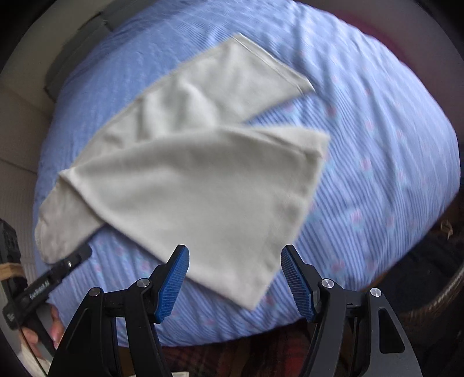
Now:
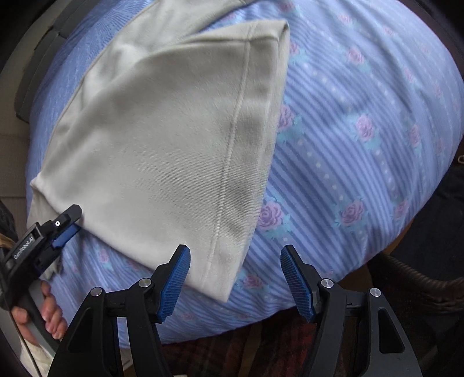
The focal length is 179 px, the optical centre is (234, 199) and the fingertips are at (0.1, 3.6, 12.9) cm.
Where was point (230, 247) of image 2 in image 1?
[264, 276]
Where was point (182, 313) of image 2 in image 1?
[207, 318]
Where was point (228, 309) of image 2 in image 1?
[244, 319]
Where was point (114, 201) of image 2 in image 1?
[175, 230]
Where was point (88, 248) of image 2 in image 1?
[126, 255]
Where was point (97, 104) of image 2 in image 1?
[172, 145]
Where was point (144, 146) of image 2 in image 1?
[213, 199]
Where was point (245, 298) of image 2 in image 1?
[259, 311]
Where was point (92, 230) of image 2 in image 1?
[143, 245]
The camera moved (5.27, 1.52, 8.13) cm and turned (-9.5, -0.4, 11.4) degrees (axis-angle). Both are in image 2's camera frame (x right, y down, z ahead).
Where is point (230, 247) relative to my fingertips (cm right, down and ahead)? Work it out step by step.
Match in image 1: (264, 276)
Lens distortion: too large to triangulate
Depth ≈ 11.9 cm
Right of the camera = (x − centre x) × depth ÷ focal length = (230 − 234) × 11.9 ÷ 179 = -0.3 cm
Down from the camera = (y − centre y) × depth ÷ focal length = (247 − 199) × 11.9 ÷ 179 = 3.2 cm
Offset = (right, down, depth) − fingertips = (-0.3, 3.2, 11.9) − (0.1, 3.6, 12.9) = (-0.4, -0.4, -1.0) cm
Between the fingers? yes
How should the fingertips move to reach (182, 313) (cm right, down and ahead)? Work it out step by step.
Match in image 1: (207, 318)
Lens distortion: too large to triangulate
Depth ≈ 17.5 cm
Right of the camera ≈ -6.2 cm
Down from the camera ≈ 13.6 cm
Offset = (right, down, depth) − fingertips = (-6.2, 13.6, 17.5) − (0.1, 3.6, 12.9) = (-6.3, 10.0, 4.6) cm
Between the fingers? no
